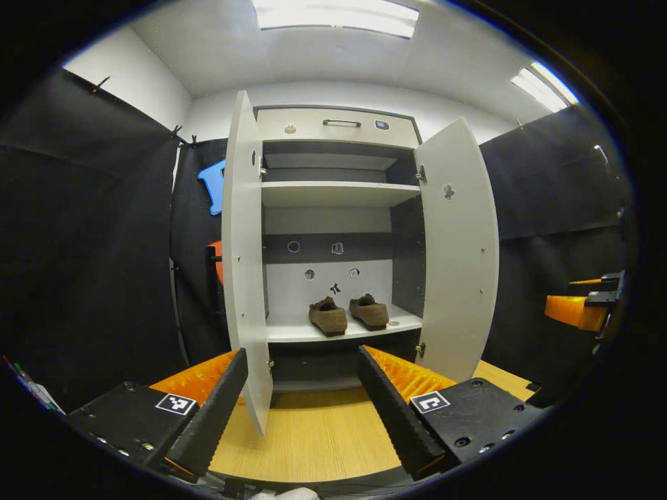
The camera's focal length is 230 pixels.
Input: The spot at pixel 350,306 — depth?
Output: 713 mm
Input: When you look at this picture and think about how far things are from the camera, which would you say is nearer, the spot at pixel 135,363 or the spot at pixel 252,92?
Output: the spot at pixel 135,363
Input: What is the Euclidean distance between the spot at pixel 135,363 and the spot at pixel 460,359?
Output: 1122 mm
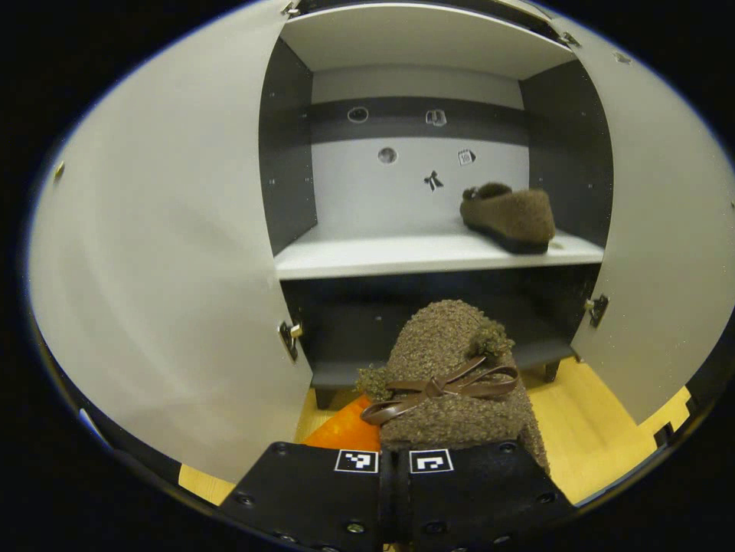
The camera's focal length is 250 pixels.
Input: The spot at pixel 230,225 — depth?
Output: 173 mm
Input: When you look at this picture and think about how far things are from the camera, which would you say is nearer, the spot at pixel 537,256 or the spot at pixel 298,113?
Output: the spot at pixel 537,256
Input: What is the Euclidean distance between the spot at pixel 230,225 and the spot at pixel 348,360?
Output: 264 mm
